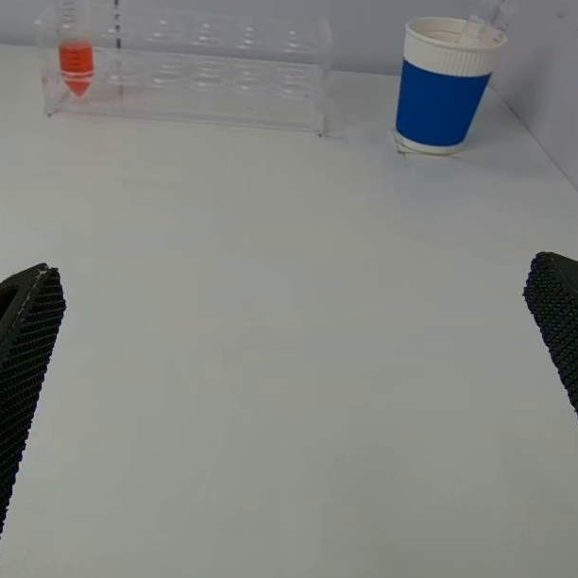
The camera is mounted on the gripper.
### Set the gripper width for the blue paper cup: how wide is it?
2.5 inches.

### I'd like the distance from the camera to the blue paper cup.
18.0 inches.

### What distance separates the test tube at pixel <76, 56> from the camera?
19.7 inches.

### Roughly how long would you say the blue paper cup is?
4.3 inches.

